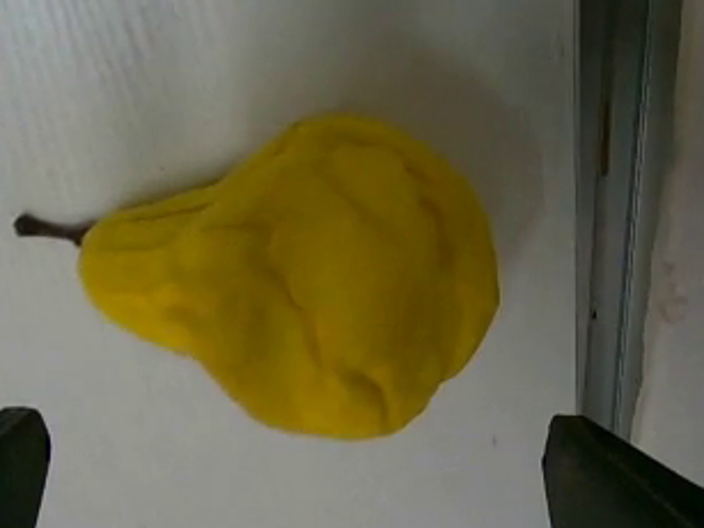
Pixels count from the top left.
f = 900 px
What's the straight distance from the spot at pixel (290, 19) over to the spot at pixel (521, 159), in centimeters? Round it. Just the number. 6
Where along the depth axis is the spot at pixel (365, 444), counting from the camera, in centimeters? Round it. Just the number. 25
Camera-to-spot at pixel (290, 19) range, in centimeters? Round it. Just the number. 18
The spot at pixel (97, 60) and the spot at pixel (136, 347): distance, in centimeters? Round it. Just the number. 8
